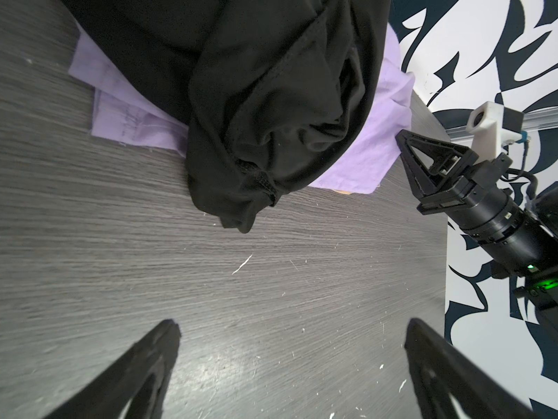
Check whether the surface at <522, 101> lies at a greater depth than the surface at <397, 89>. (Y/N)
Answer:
Y
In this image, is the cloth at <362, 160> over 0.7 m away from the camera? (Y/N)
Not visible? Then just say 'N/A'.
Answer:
N
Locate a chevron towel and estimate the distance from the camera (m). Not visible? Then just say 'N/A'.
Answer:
N/A
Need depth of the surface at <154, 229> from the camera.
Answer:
Approximately 0.164 m.
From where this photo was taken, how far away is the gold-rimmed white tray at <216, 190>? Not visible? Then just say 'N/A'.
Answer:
N/A
